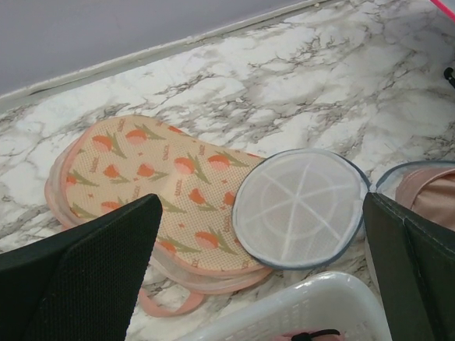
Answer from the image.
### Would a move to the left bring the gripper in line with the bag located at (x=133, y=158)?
yep

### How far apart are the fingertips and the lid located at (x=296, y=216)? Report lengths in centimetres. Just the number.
23.7

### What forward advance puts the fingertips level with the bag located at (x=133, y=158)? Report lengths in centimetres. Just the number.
20.3

